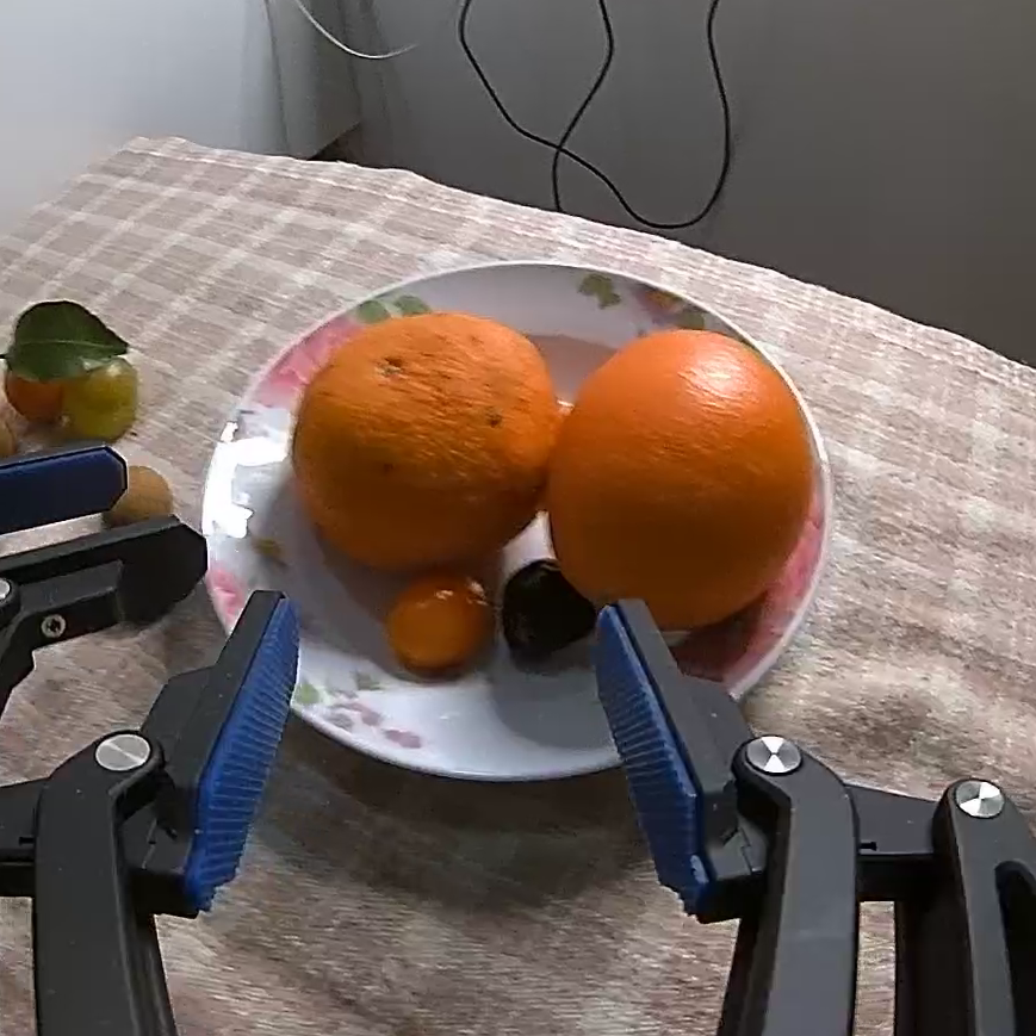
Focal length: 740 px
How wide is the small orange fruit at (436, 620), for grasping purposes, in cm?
2.8 centimeters.
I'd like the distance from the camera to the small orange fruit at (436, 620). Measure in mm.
178 millimeters.
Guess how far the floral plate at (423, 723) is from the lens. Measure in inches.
6.3 inches.
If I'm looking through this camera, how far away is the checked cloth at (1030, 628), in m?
0.169 meters.
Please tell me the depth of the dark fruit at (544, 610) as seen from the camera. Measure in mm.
177 millimeters.
